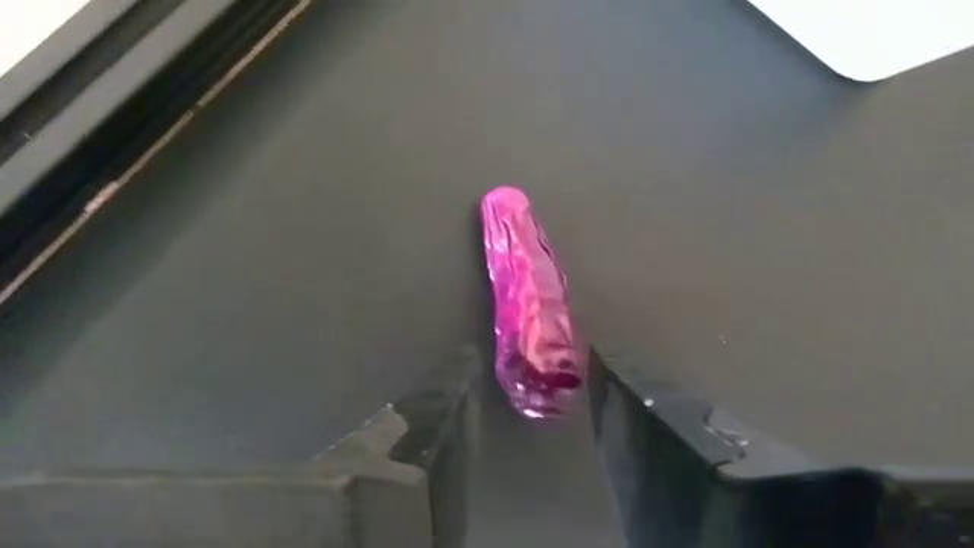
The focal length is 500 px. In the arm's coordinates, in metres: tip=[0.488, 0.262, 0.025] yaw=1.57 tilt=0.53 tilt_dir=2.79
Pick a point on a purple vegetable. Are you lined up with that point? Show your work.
Purple vegetable: at (528, 305)
Spot straight below the gripper: (536, 365)
Gap right in the image ~ -0.003 m
Gap up in the image ~ 0.013 m
Image right, in the arm's axes = (cos(yaw), sin(yaw)) = (cos(1.57), sin(1.57)) = (0.001, 1.000)
Image up, in the arm's axes = (-sin(yaw), cos(yaw)) = (-1.000, 0.001)
Move = gap right * image right + gap up * image up = -0.003 * (0.001, 1.000) + 0.013 * (-1.000, 0.001) = (-0.013, -0.003) m
Target = tip + move = (0.488, 0.262) + (-0.013, -0.003) = (0.475, 0.259) m
Length of the move = sqrt((-0.013)**2 + (-0.003)**2) = 0.013 m
Lined up (within 0.02 m)? 0.013 < 0.02, so yes
